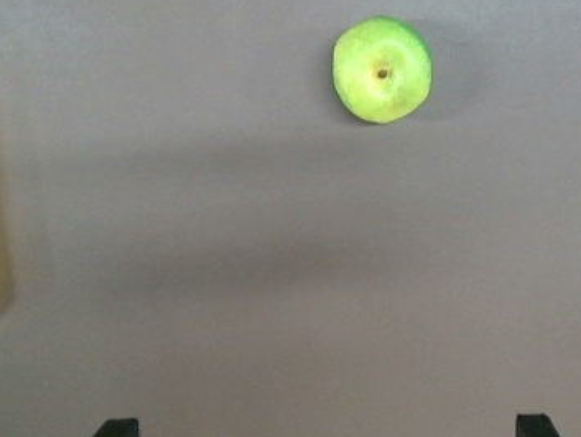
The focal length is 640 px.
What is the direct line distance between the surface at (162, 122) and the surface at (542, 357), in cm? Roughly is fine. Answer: About 40 cm
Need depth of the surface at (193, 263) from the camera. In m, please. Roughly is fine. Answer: About 0.59 m
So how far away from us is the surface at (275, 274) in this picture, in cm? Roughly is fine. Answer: About 58 cm
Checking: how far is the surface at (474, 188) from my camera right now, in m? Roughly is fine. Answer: About 0.53 m
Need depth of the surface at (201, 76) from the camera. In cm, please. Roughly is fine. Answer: About 54 cm
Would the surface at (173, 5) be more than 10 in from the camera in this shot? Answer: Yes
